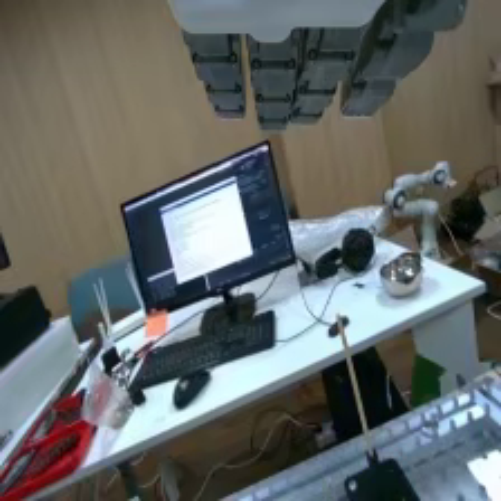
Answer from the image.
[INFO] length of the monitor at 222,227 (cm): 53.2
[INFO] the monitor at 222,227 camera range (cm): 105.1
